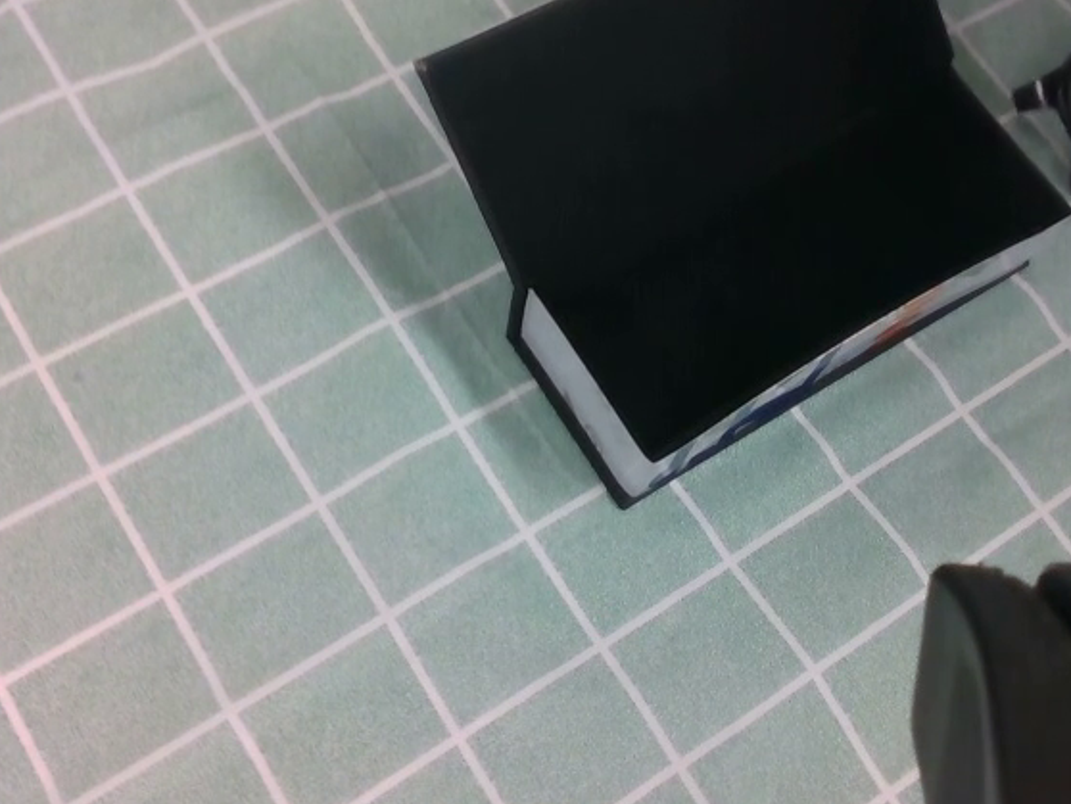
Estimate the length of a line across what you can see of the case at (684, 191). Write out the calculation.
Physical size ≈ 15.6 cm
Edge pixels: (513, 289), (950, 40)
Size in pixels = √((950 − 513)² + (289 − 40)²) = 503 px
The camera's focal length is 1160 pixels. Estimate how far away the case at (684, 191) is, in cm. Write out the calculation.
Distance from the camera = focal length × physical size / size in pixels = 1160 × 15.6 / 503 = 36.0 cm
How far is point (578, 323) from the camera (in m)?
0.320
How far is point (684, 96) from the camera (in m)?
0.331
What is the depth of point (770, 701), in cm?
32.6
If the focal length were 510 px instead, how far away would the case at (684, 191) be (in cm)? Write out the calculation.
Distance from the camera = focal length × physical size / size in pixels = 510 × 15.6 / 503 = 15.8 cm
